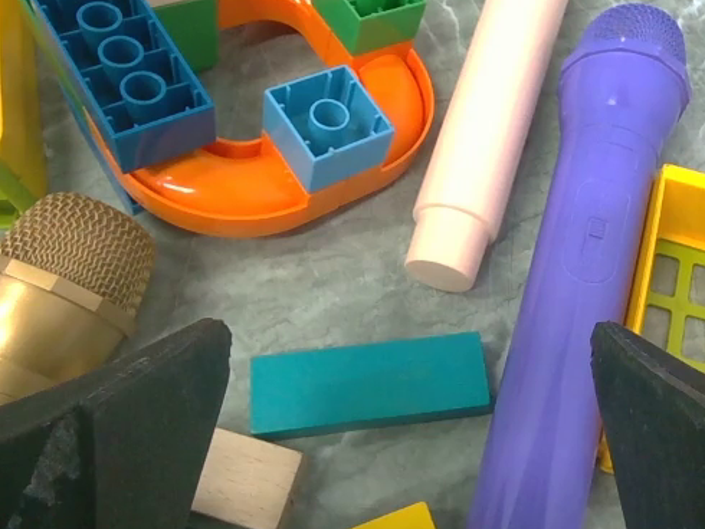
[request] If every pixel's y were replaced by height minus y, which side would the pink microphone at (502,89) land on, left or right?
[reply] right
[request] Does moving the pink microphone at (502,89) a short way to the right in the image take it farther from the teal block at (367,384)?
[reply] yes
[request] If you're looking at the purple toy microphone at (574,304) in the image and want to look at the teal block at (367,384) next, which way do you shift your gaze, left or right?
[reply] left
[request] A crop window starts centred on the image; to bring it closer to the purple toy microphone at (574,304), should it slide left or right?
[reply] right
